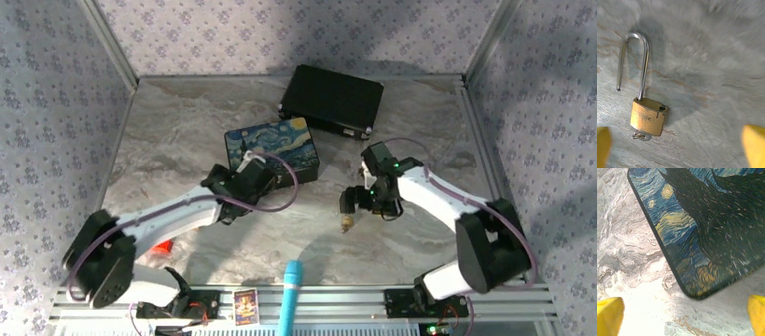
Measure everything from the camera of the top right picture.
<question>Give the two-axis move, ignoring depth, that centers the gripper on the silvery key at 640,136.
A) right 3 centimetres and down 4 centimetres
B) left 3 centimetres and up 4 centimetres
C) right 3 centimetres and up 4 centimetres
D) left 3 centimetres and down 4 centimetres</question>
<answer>D</answer>
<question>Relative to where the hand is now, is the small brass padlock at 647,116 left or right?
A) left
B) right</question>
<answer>A</answer>
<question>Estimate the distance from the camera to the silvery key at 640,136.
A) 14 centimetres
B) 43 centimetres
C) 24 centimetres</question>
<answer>A</answer>
